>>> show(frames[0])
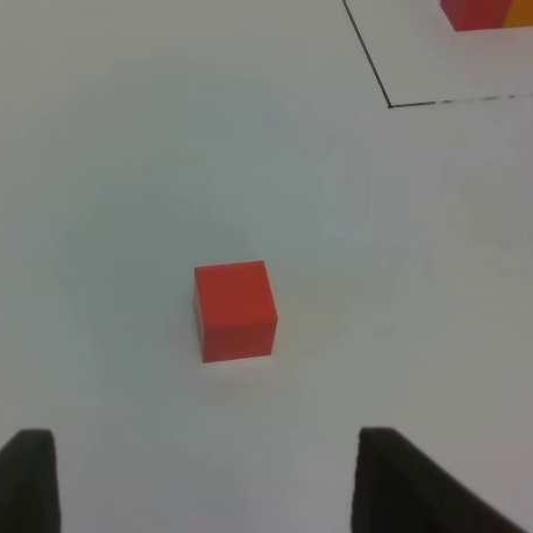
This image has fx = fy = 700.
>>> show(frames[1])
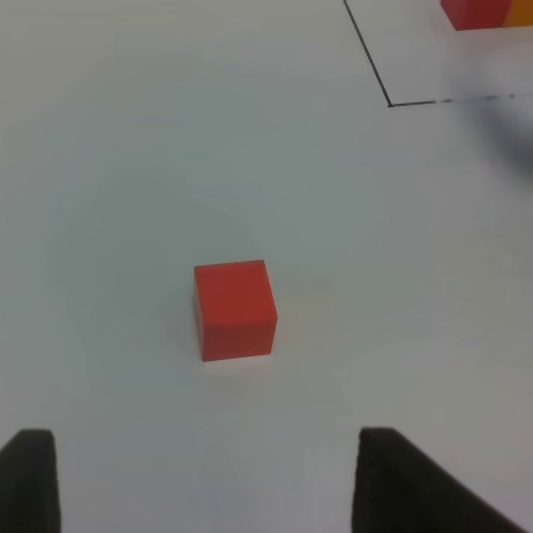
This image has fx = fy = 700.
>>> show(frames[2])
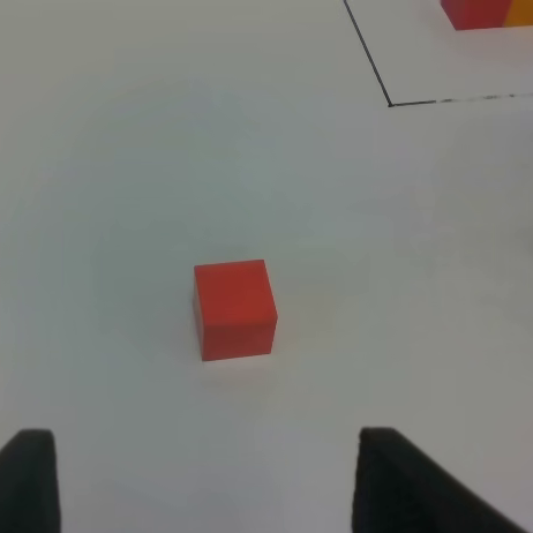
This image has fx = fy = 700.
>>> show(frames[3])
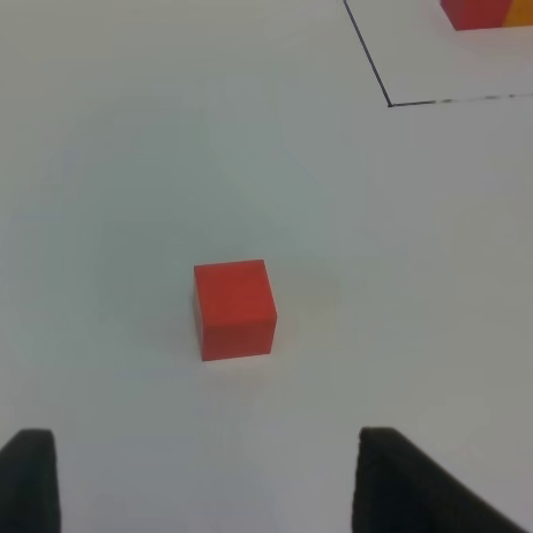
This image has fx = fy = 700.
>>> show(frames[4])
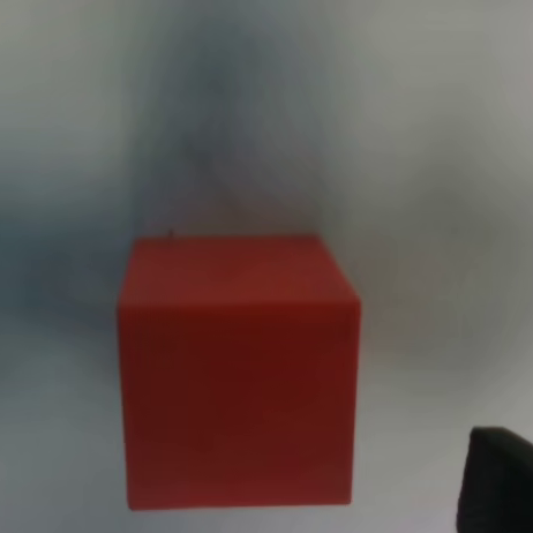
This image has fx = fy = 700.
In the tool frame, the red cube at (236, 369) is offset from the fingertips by 0.2 inches to the right, 0.2 inches up and 0.7 inches forward.
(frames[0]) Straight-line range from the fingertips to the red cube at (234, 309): 9.1 inches.
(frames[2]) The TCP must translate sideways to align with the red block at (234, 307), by 0.7 inches to the right.
